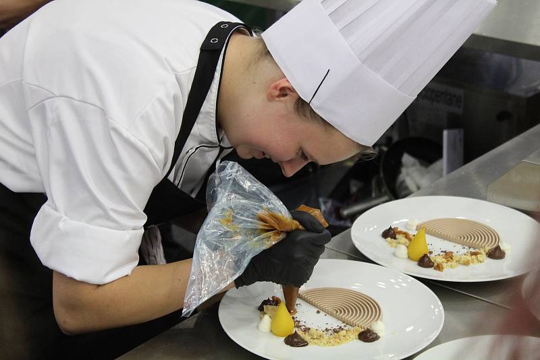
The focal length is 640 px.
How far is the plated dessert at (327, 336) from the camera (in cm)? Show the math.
Endpoints: (260, 319), (381, 315)
Real size ≈ 22.7 cm
Apparent size = √((381 − 260)² + (319 − 315)²) = 121 px
Depth = focal length × real size / apparent size = 640 × 22.7 / 121 = 120.1 cm
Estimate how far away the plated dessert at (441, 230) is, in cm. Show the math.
Endpoints: (394, 252), (499, 235)
Real size ≈ 24.1 cm
Apparent size = √((499 − 394)² + (252 − 235)²) = 106 px
Depth = focal length × real size / apparent size = 640 × 24.1 / 106 = 145.5 cm
